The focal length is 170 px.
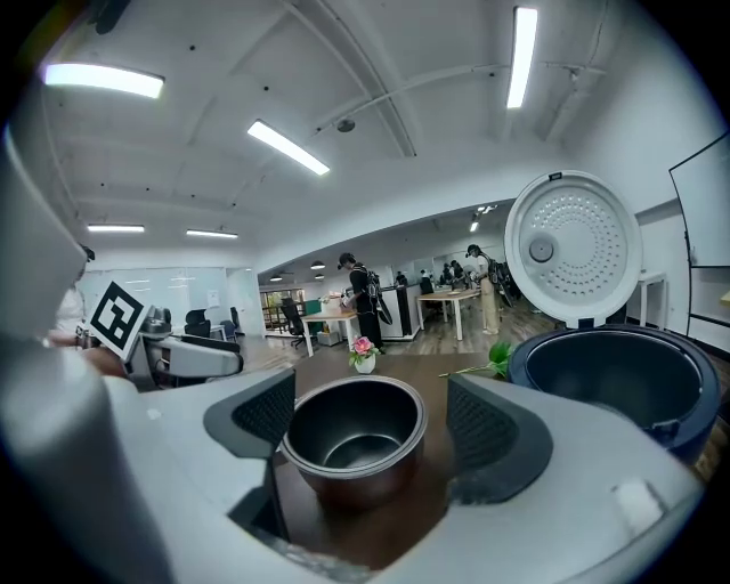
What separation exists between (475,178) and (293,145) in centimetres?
264.8

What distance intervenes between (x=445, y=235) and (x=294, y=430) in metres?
5.64

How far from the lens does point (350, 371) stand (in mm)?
674

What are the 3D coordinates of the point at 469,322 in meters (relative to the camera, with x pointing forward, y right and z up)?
(3.316, 2.155, -0.660)

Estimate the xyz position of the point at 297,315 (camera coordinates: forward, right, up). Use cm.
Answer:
(347.4, -146.6, -51.4)

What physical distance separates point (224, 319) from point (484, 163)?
695.7 centimetres

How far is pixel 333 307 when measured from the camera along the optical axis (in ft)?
9.46

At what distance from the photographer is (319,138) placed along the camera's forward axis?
217.2 centimetres

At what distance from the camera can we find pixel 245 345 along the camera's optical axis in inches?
165.42

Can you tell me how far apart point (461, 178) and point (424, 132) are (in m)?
0.95

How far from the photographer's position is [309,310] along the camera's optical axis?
3.98m

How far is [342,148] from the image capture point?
2.49m

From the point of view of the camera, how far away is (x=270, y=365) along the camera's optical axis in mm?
2656

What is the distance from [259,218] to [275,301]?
2718mm

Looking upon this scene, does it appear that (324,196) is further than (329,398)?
Yes

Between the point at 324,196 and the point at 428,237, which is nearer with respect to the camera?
the point at 324,196

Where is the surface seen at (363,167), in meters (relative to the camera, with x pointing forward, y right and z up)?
(3.028, -0.074, 2.472)

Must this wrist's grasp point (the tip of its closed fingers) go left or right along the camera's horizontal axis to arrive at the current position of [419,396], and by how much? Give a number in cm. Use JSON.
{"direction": "right", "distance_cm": 9.1}

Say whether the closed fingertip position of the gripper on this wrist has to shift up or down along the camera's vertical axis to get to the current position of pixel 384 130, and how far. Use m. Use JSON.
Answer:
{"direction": "up", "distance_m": 2.588}

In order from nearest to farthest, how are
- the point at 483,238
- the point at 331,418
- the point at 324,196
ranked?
the point at 331,418 < the point at 324,196 < the point at 483,238

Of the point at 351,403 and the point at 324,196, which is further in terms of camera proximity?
the point at 324,196

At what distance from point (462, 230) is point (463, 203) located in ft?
8.71

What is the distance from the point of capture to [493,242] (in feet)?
14.16

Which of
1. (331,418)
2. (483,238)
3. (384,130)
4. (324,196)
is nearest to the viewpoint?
(331,418)

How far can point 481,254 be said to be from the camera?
2488mm

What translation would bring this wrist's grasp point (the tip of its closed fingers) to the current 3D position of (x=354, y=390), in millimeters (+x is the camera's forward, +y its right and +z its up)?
(234, -20, -160)

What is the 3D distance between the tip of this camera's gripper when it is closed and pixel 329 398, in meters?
0.28
